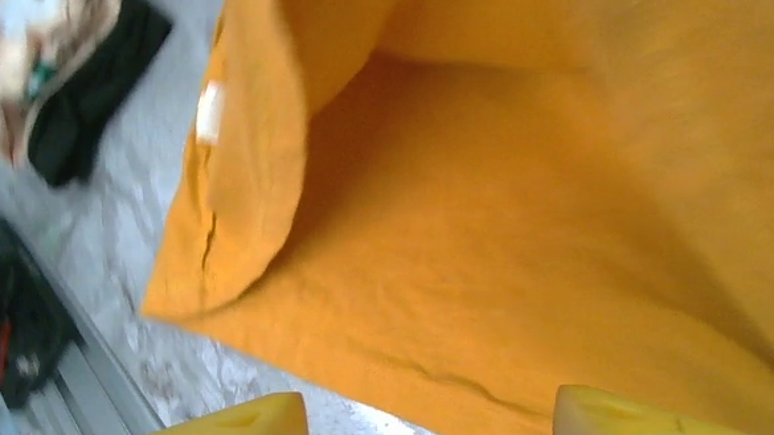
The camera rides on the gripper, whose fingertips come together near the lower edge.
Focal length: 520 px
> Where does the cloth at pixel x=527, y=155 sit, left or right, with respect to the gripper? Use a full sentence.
Aligning the TCP with the cloth at pixel x=527, y=155 requires a shift to the right.
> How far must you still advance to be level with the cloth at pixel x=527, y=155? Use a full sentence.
The approach-axis offset between the TCP and the cloth at pixel x=527, y=155 is 14.2 centimeters.
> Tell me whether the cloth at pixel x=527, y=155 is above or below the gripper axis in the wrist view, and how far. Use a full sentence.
For the arm to point straight at the cloth at pixel x=527, y=155, its up/down shift in the gripper's own frame is 0.2 centimeters up.
